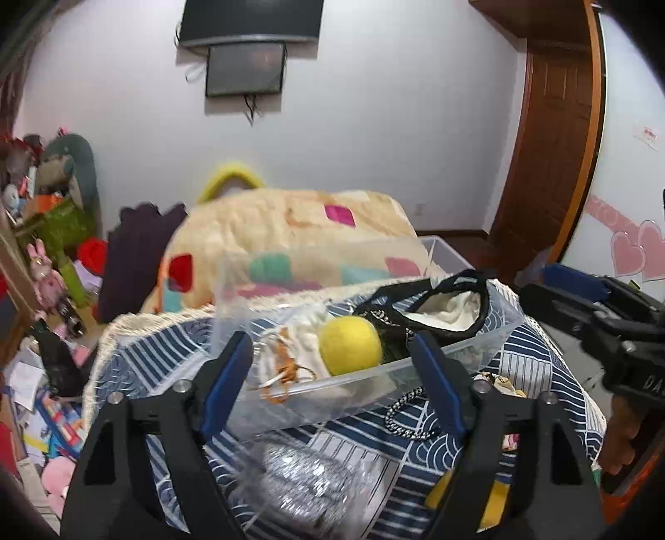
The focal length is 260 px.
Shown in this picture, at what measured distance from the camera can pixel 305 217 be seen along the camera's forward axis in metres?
0.668

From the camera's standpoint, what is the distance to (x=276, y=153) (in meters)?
1.298

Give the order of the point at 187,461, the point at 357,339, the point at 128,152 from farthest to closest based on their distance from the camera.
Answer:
the point at 128,152 > the point at 357,339 > the point at 187,461

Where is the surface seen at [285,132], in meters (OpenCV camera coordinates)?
(-0.261, -0.746, 1.244)

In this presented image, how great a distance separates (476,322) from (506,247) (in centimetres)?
223.2

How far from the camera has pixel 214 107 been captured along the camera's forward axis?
103.7cm

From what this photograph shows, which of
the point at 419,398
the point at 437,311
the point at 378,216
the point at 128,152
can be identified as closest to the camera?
the point at 419,398

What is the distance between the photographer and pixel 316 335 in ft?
0.586

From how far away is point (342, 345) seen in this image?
0.162 meters

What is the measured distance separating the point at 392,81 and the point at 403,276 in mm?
1450

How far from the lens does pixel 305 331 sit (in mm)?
176

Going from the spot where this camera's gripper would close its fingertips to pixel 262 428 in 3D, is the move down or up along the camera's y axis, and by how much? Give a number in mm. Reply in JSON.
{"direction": "down", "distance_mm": 88}

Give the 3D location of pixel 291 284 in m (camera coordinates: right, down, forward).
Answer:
(-0.046, 0.017, 0.279)

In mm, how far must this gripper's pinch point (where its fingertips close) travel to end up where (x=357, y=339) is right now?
39

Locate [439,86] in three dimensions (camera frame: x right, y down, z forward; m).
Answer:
(0.705, -1.206, 1.266)

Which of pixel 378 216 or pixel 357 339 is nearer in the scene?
pixel 357 339

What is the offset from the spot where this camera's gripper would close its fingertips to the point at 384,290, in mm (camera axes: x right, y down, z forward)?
(46, -15, 93)

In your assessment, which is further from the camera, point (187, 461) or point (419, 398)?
point (419, 398)

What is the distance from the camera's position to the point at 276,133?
4.043 ft

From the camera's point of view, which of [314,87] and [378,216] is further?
[314,87]

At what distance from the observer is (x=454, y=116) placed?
4.664 ft

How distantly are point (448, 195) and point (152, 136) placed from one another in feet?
6.775

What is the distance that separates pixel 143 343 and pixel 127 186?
1430 millimetres

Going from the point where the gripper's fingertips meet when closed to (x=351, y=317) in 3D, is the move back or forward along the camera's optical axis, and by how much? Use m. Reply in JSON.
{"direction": "forward", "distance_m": 0.047}

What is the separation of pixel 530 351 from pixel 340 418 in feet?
0.741

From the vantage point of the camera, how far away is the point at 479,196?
6.278 feet

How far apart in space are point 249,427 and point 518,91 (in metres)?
2.590
